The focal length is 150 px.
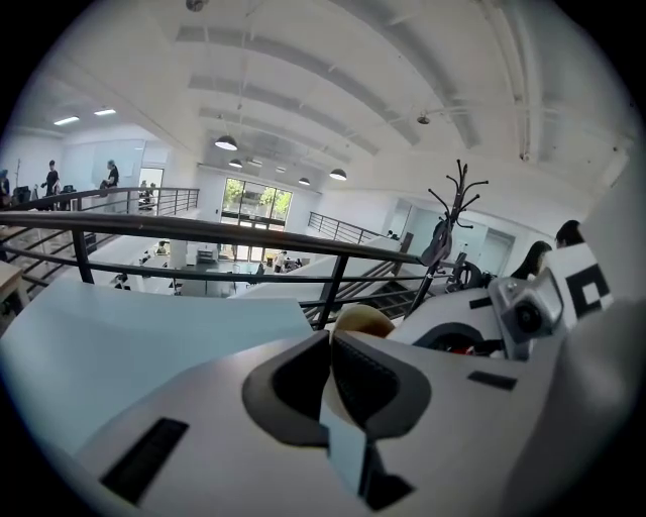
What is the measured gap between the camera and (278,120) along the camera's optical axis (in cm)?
345.8

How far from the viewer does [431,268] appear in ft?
2.827

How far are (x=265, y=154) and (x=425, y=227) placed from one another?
6705 mm

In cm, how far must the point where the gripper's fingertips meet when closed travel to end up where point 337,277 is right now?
80.5

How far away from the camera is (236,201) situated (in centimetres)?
614.4

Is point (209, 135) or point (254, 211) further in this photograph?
point (254, 211)

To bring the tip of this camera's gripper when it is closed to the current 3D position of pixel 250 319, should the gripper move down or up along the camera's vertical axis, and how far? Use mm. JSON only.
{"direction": "down", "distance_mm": 167}

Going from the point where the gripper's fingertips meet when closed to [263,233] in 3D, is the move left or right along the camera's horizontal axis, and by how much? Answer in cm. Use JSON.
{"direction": "left", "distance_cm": 27.0}

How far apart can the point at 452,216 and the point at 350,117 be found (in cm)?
387.1

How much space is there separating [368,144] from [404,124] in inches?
60.50

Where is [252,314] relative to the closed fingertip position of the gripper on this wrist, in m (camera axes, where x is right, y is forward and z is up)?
(-0.275, 0.399, -0.157)

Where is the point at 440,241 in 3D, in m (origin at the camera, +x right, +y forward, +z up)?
(0.679, 0.775, 0.092)

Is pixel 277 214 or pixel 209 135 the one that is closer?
pixel 209 135

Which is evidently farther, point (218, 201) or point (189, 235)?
point (218, 201)

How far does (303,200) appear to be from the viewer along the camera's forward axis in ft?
22.582

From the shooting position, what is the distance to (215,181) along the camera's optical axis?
212.44 inches

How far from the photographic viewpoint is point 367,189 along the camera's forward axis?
4.785 metres

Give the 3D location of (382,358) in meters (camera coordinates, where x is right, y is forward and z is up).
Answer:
(0.028, 0.064, -0.050)

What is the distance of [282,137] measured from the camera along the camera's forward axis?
162.88 inches

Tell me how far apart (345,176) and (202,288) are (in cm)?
601.0

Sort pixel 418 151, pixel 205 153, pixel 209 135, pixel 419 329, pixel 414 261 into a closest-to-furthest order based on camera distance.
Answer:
pixel 419 329
pixel 414 261
pixel 418 151
pixel 209 135
pixel 205 153

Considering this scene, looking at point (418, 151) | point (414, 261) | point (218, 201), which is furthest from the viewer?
point (218, 201)

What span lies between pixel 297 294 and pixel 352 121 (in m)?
4.277

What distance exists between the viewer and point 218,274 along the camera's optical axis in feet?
1.973

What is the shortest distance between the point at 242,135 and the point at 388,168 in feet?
16.754

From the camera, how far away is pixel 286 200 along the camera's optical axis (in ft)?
22.017

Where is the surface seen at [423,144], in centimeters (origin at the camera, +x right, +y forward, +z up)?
(253.7, 301.5, 292.5)
